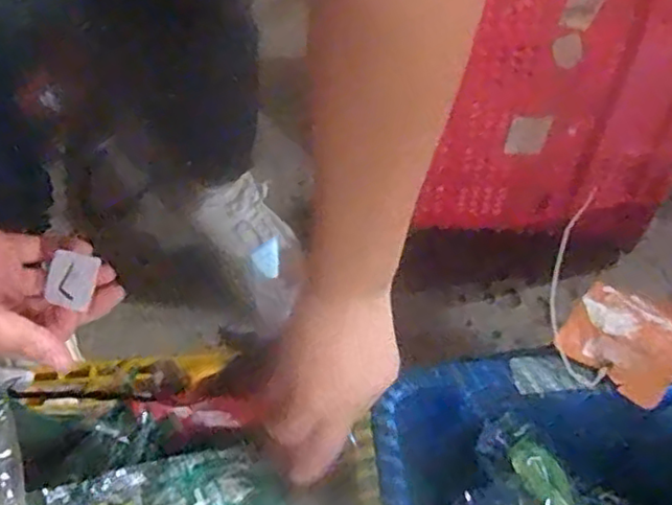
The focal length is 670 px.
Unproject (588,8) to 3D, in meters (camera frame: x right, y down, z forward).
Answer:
(0.213, -0.205, 0.563)

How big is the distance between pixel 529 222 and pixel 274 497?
0.512 m

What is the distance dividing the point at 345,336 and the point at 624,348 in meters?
0.219

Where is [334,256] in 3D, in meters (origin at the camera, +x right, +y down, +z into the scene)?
(-0.001, 0.002, 0.380)

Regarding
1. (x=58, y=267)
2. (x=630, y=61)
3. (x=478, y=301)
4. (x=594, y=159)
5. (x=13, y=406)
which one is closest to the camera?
(x=58, y=267)

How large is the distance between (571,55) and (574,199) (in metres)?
0.221

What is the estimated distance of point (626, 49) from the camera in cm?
60.3

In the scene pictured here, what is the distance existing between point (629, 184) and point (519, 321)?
8.12 inches

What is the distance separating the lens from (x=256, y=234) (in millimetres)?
801

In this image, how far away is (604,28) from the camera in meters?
0.580

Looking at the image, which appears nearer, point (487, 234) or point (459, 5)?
point (459, 5)

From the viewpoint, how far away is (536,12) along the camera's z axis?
57.7 cm

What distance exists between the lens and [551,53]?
0.612 m

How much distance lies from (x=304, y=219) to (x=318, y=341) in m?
0.071

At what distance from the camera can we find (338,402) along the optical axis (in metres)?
0.392

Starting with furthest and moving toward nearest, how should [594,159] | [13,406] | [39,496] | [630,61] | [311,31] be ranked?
[594,159]
[630,61]
[13,406]
[39,496]
[311,31]

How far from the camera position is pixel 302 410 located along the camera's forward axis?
1.288 ft

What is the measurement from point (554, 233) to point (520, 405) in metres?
0.401

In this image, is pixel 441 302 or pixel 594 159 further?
pixel 441 302

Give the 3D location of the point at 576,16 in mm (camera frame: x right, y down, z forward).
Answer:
(205, -202, 571)

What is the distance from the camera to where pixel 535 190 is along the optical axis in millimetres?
783

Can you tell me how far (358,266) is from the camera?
1.244ft

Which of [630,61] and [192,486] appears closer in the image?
[192,486]
